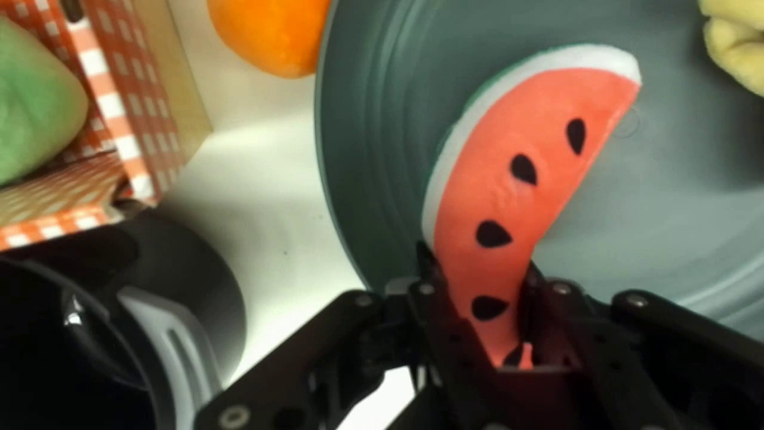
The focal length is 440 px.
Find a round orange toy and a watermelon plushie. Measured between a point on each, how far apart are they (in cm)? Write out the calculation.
Round orange toy: at (272, 35), depth ≈ 15.5 cm
Watermelon plushie: at (513, 172), depth ≈ 13.4 cm
Offset in the image plane ≈ 9.4 cm
Depth offset = 15.5 - 13.4 = 2.1 cm
Total distance = √(offset in the image plane² + depth offset²) = √(9.4² + 2.1²) = 9.6 cm
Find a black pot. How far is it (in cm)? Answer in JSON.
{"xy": [196, 269], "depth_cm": 19.0}
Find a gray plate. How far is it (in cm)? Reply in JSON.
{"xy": [668, 221], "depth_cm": 19.9}
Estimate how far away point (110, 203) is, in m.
0.113
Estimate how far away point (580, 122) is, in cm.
13.3
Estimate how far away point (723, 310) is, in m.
0.202
